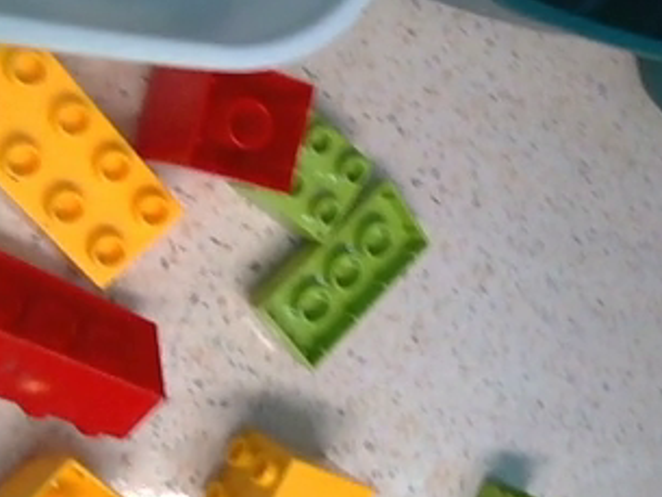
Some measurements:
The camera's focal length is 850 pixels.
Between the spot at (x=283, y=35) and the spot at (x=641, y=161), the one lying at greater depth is the spot at (x=641, y=161).
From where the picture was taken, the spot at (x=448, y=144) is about 32.2 centimeters away.
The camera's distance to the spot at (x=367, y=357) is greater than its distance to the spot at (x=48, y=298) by 8.3 centimeters.
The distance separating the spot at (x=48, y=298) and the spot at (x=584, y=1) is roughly 23.9 centimeters.
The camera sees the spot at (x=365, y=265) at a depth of 29.9 centimeters.
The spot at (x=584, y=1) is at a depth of 34.2 centimeters.
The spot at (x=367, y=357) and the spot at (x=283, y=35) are 14.5 centimeters apart.
